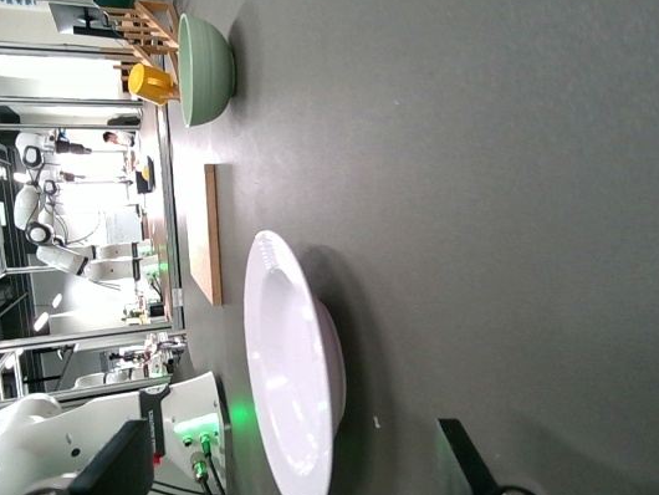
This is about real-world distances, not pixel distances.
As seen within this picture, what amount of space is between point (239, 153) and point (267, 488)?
41.9cm

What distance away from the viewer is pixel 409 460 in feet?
0.852

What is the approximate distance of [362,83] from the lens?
28.5cm

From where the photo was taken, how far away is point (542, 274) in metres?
0.170

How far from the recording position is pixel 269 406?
439 millimetres

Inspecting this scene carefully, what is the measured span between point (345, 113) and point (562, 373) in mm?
206

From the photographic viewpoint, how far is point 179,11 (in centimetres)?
100.3

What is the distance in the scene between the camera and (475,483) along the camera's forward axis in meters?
0.113

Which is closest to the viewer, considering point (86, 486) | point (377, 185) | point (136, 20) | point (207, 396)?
point (86, 486)

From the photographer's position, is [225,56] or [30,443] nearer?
[225,56]

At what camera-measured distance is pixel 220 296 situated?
31.47 inches

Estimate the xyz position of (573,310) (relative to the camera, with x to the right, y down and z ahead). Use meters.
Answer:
(0.080, 0.021, 0.158)

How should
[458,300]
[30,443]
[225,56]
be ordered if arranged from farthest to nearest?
[30,443] → [225,56] → [458,300]

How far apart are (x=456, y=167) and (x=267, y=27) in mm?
316

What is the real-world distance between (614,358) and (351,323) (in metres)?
0.189

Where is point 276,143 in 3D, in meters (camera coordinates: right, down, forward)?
(-0.050, -0.097, 0.453)

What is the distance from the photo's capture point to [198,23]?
0.563 m

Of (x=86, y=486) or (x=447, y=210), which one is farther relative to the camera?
(x=447, y=210)

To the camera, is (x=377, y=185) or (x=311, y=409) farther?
(x=311, y=409)

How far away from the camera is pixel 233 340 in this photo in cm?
73.9

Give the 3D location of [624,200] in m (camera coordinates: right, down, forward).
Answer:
(0.085, -0.013, 0.141)

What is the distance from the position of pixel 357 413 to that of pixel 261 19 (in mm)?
372

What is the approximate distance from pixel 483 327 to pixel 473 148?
7.4cm
